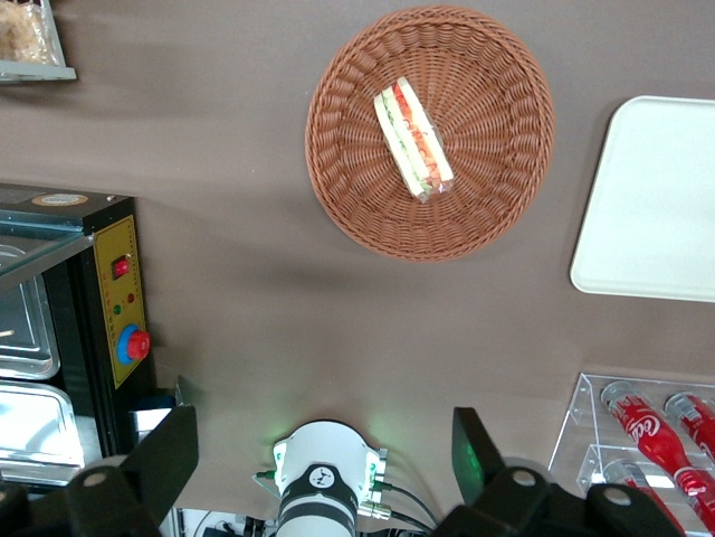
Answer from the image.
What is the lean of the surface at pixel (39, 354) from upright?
86°

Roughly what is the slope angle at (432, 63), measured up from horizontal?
4°

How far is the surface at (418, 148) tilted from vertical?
46°

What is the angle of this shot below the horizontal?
68°

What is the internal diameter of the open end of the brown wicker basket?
27.3 cm

